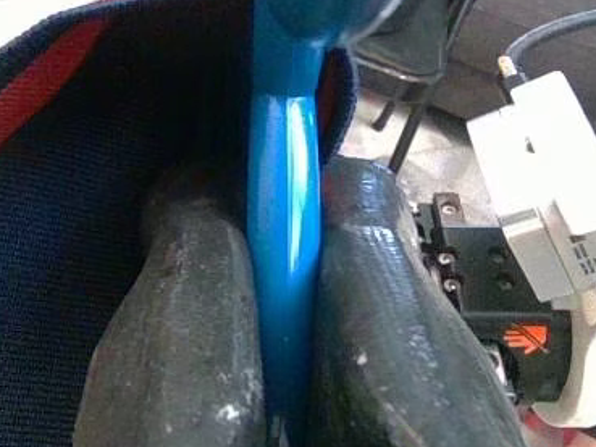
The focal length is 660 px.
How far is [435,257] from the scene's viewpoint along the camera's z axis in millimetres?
206

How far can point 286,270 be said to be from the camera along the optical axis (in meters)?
0.070

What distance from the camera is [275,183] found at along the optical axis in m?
0.071

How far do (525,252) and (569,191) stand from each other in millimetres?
19

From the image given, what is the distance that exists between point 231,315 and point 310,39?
0.028 m

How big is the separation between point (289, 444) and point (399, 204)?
0.031 meters

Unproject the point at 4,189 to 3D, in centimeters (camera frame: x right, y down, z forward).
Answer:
(-4.2, -0.5, 9.0)

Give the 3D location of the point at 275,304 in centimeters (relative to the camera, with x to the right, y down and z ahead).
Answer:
(-0.3, 0.8, 7.1)

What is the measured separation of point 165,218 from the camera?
0.073 m

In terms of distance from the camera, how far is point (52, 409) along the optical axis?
0.095m

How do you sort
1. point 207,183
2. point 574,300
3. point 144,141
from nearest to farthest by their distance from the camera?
point 207,183 → point 144,141 → point 574,300

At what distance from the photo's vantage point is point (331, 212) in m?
0.077

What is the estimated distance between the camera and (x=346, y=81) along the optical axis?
78mm

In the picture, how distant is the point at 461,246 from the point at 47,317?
5.43 inches

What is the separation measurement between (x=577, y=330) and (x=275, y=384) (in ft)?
0.481

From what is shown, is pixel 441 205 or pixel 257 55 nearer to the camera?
pixel 257 55

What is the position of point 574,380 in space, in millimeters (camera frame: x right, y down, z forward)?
(78, 44, 202)

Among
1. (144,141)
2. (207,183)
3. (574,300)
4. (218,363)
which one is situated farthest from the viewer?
(574,300)

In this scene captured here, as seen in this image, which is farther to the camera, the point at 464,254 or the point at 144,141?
the point at 464,254

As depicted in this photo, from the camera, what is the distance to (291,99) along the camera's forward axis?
2.78 inches

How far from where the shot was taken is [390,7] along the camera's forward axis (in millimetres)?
62

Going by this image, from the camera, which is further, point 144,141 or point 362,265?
point 144,141
